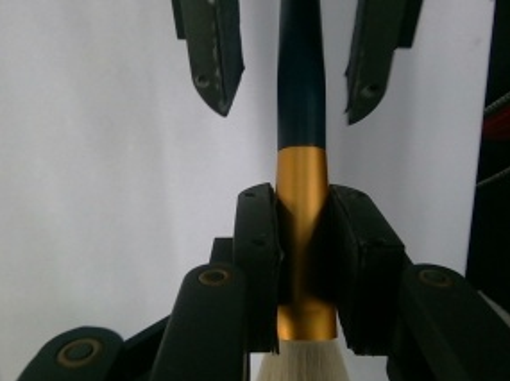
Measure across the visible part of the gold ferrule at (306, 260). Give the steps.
Real size: about 4.1 cm
Edge pixels: (306, 147), (306, 338)
Apparent size = 338 - 147 = 191 px
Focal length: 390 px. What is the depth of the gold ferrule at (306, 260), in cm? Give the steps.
Depth = focal length * real size / apparent size = 390 * 4.1 / 191 = 8.4 cm
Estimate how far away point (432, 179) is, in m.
0.211
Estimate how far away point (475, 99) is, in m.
0.198
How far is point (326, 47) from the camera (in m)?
0.182
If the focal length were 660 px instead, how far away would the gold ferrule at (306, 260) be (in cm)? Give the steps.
Depth = focal length * real size / apparent size = 660 * 4.1 / 191 = 14.2 cm
